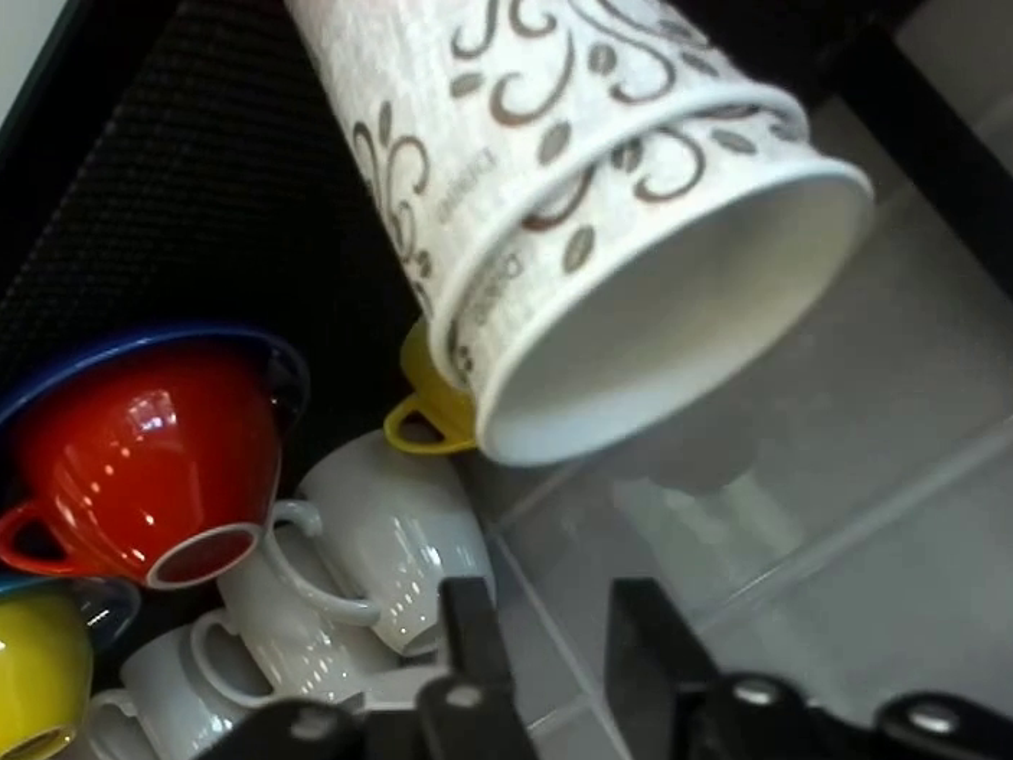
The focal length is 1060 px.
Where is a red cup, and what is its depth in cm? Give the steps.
Pixel: (146, 444)
Edge pixels: (11, 442), (276, 477)
Size in the image = √((276 − 11)² + (477 − 442)²) = 267 px
Real size ≈ 9.0 cm
Depth = focal length × real size ÷ size in the image = 1060 × 9.0 ÷ 267 = 35.7 cm
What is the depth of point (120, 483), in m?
0.349
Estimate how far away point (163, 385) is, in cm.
34.5
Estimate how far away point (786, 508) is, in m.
0.486
